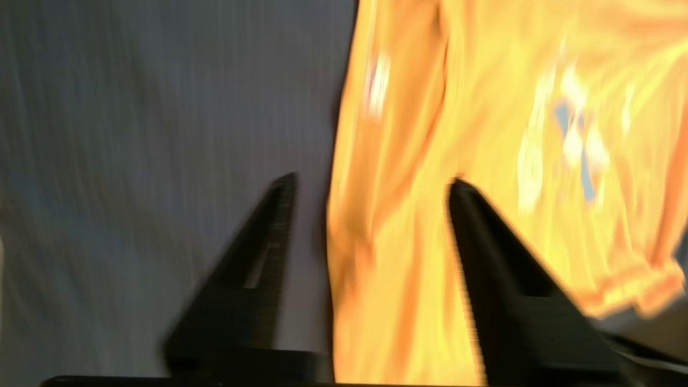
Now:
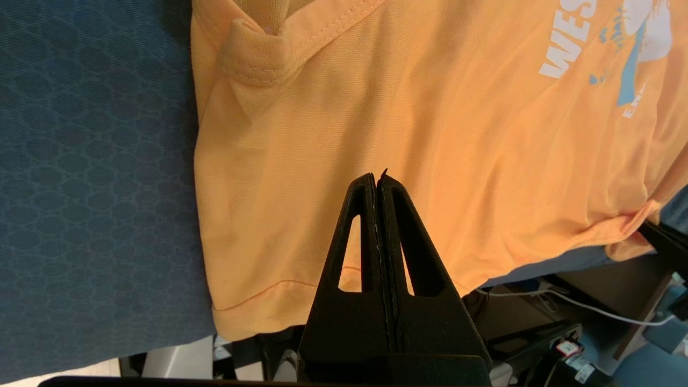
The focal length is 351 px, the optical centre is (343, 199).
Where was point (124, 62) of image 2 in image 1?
[297, 277]
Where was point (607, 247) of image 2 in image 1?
[631, 306]
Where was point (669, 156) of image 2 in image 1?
[652, 222]
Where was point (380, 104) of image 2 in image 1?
[424, 261]
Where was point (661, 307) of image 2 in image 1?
out of view
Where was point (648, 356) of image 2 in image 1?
out of view
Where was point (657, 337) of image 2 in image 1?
out of view
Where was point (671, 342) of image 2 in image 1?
out of view
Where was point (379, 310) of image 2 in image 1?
on the gripper
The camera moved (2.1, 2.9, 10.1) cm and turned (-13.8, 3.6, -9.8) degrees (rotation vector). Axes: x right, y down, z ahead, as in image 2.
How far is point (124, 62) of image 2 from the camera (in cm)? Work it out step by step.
Same point in image 1: (297, 277)
Lens distortion: small
Without the rotation = (297, 277) rotated by (13.8, -3.6, 9.8) degrees = (270, 181)
Shift in x = 270 − 124 = 146 px
Pixels from centre = 270 − 343 = -73 px
Depth = (focal length × move right − pixels from centre × move ahead) / shift = (351 × 2.1 − (-73) × 10.1) / 146 = (737.1 − (-737.3)) / 146 = 1474.4 / 146 = 10.1 cm
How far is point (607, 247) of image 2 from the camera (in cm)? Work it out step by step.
Same point in image 1: (631, 306)
Lens distortion: small
Without the rotation = (631, 306) rotated by (13.8, -3.6, 9.8) degrees = (569, 256)
Shift in x = 569 − 607 = -38 px
Pixels from centre = 569 − 343 = 226 px
Depth = (focal length × move right − pixels from centre × move ahead) / shift = (351 × 2.1 − 226 × 10.1) / (-38) = (737.1 − 2282.6) / (-38) = -1545.5 / (-38) = 40.7 cm
